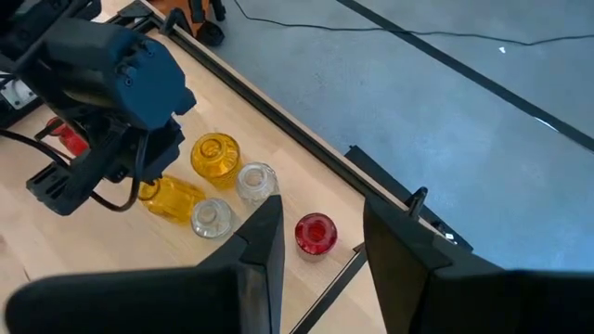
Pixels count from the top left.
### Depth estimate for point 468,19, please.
183.5 cm.

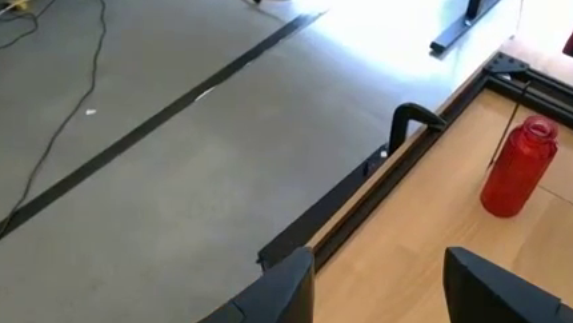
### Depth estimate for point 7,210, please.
170.7 cm.

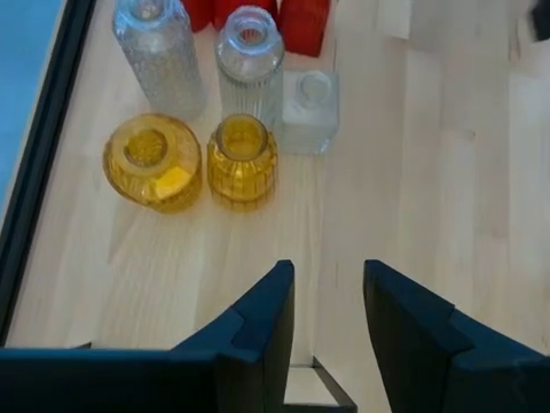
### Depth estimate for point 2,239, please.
36.1 cm.

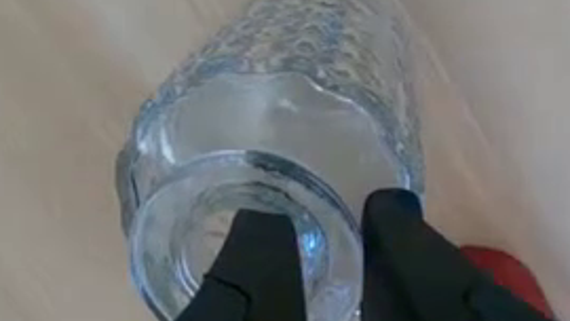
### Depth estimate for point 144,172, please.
11.5 cm.

